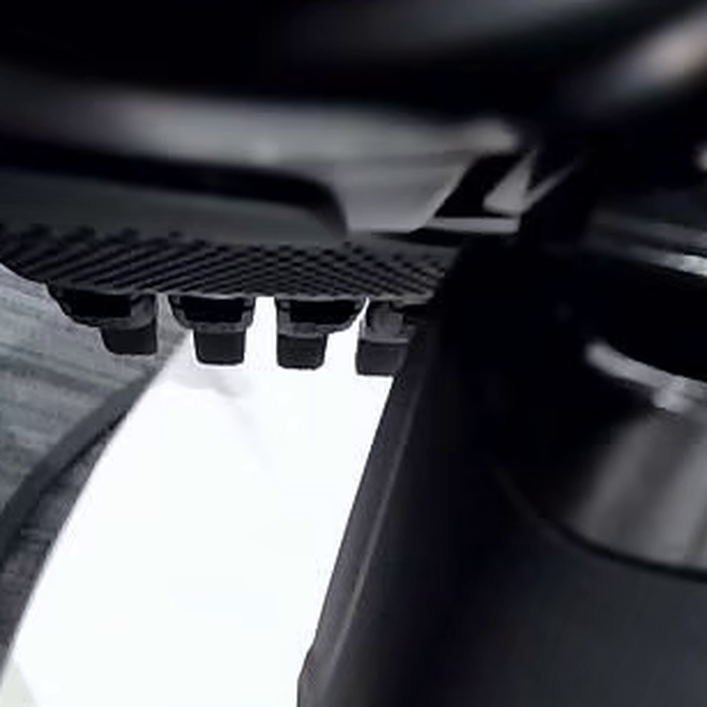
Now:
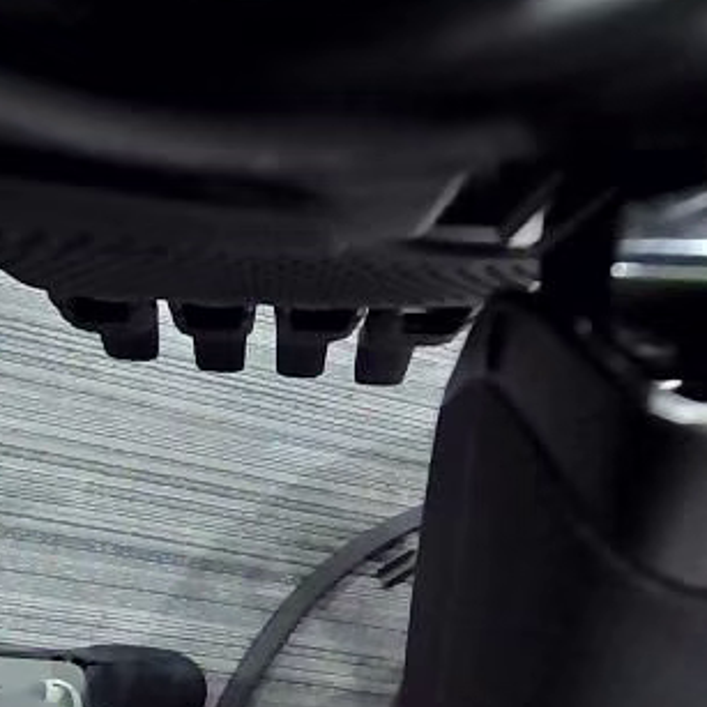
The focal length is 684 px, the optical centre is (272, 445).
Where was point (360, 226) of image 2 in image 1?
on the gripper
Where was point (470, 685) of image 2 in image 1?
on the gripper
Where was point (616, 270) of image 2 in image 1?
moved
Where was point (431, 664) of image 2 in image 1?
on the gripper
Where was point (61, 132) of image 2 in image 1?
on the gripper
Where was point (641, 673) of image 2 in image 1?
on the gripper
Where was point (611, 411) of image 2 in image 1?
on the gripper
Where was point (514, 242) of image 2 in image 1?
on the gripper
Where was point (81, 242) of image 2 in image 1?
on the gripper
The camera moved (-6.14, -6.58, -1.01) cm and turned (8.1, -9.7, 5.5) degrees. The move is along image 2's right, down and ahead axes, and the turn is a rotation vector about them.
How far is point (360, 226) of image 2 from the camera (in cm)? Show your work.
Match in image 1: it moves with the camera, so can't triangulate
Depth by eye ~ 6.2 cm
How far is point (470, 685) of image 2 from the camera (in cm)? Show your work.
Match in image 1: it moves with the camera, so can't triangulate
Depth by eye ~ 6.2 cm
